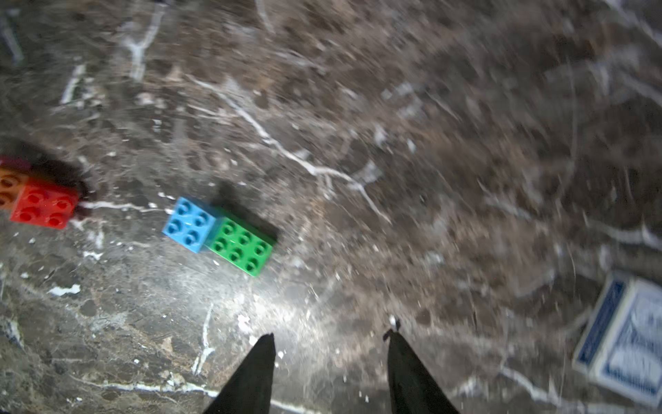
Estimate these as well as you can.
**Depth reading at the point at (523,320)? Answer in m.**
0.23

**The point at (409,270) — depth? Answer in m.**
0.23

**How far off is the point at (193,370) from whoever took this picture? Answer in m.**
0.23

**Checking: how far is the point at (430,331) from my camera right now? Answer in m.**
0.23

**What's the depth of the point at (476,210) in this frame? Answer in m.**
0.22

